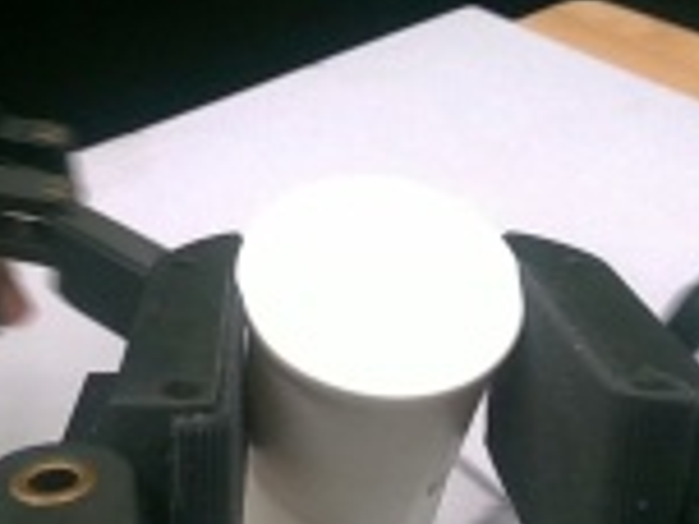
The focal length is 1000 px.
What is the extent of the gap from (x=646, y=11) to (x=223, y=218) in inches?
49.81

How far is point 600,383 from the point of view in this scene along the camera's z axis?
76mm

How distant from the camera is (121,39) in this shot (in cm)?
94.0

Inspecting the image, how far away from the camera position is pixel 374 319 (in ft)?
0.297

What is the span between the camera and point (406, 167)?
51.8 cm

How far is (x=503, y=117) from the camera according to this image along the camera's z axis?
555 mm

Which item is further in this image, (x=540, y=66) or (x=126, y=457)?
(x=540, y=66)

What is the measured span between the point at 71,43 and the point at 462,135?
494 millimetres

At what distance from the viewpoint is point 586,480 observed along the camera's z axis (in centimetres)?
7.8

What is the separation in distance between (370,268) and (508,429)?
2.0cm

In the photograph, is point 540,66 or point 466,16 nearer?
point 540,66

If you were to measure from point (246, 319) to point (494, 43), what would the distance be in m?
0.572

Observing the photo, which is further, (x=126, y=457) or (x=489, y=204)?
(x=489, y=204)

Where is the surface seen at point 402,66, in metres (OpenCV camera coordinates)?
(0.031, -0.121, 0.622)

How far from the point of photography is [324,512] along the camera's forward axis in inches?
3.82

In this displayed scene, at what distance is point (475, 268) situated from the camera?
9.6 cm

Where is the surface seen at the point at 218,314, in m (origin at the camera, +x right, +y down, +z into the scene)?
(-0.011, 0.005, 0.085)

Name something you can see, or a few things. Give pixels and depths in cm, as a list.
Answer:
- marker [360,393]: 8.5 cm
